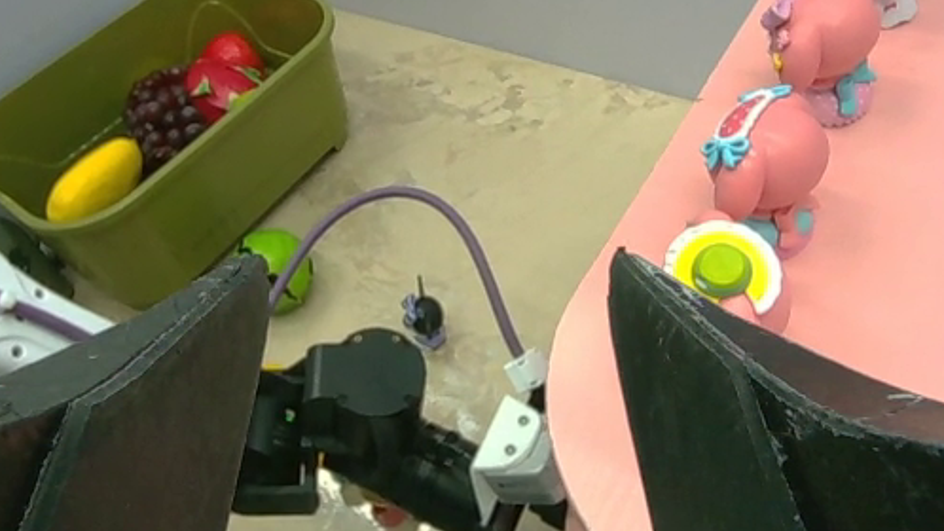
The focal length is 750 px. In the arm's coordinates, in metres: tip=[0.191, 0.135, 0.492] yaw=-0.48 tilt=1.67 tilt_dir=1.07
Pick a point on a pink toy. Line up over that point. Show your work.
Pink toy: pixel (825, 29)
Spot straight below the gripper: (502, 507)
Error right in the picture ≈ 0.142 m
Error up in the picture ≈ 0.154 m
Picture right, in the arm's axes = (cos(yaw), sin(yaw)) = (cos(-0.48), sin(-0.48)) = (0.887, -0.462)
Picture up, in the arm's axes = (-sin(yaw), cos(yaw)) = (0.462, 0.887)
Move = error right × picture right + error up × picture up = 0.142 × (0.887, -0.462) + 0.154 × (0.462, 0.887) = (0.197, 0.071) m
Goal = tip + move = (0.191, 0.135) + (0.197, 0.071) = (0.388, 0.206) m
Length of the move = √(0.197² + 0.071²) = 0.209 m
Lined up before moving (within 0.02 m)? 0.209 ≥ 0.02, so no
